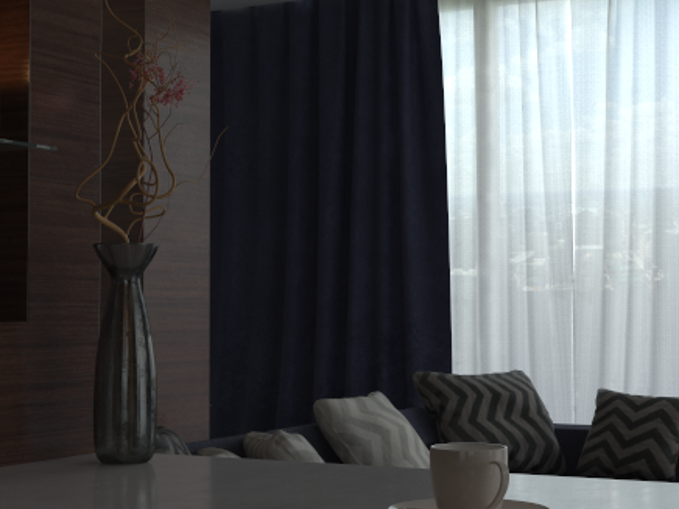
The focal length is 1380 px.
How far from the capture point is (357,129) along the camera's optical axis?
6757 millimetres

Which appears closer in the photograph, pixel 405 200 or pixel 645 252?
pixel 645 252

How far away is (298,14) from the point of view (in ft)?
22.8

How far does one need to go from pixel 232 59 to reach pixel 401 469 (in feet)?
17.4

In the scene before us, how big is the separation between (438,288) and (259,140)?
125 cm

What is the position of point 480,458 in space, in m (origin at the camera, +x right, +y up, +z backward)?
(0.15, -0.22, -1.47)

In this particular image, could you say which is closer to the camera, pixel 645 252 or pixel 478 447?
pixel 478 447

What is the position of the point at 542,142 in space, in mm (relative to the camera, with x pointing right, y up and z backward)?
(947, 523, -6382)

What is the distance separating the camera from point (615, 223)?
20.4ft

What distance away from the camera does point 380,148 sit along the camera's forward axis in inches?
265

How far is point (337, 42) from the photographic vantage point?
6853mm

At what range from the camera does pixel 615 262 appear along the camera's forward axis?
6.21 metres

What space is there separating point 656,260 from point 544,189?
2.09 ft

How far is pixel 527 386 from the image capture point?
5.63 metres

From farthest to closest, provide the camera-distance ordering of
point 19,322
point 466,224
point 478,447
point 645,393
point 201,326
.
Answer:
point 466,224 → point 645,393 → point 201,326 → point 19,322 → point 478,447

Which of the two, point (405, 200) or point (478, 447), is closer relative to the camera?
point (478, 447)

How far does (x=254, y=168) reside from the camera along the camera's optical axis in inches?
280

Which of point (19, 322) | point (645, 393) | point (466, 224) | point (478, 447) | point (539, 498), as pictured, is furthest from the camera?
point (466, 224)

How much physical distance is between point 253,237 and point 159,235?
1.63m

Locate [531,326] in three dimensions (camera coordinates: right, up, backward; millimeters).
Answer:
(893, -332, -6359)

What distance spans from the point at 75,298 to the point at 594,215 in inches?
172

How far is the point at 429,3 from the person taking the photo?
6.65 meters

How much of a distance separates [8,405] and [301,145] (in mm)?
4895
